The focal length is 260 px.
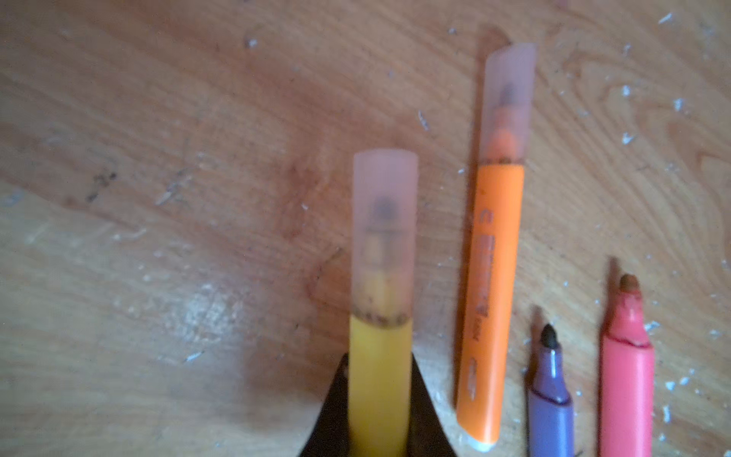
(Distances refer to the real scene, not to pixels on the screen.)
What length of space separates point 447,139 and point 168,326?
0.115 metres

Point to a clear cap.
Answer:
(385, 222)

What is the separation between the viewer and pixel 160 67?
7.9cm

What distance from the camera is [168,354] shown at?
0.088m

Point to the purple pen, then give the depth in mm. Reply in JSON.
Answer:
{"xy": [550, 400], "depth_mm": 100}

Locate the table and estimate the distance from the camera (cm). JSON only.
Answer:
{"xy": [158, 119], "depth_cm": 8.1}

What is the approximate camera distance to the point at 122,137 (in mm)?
80

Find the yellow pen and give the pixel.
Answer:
(379, 395)

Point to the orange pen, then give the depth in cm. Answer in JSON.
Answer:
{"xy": [493, 296], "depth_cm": 9.0}

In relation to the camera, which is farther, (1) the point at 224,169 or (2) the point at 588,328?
(2) the point at 588,328

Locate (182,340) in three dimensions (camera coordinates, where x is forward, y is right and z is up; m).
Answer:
(0.088, -0.065, -0.039)

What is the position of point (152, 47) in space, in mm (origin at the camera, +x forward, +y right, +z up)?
(79, -67, 50)

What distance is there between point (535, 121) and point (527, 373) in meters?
0.098

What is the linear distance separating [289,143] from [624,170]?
13.7 cm

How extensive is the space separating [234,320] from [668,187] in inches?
7.35

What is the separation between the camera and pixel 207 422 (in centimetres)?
9.2

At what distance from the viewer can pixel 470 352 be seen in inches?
3.77

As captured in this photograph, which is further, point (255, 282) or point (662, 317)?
point (662, 317)

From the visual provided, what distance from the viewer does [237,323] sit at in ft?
0.296

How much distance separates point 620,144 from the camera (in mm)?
107

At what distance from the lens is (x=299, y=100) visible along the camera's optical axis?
3.41 inches
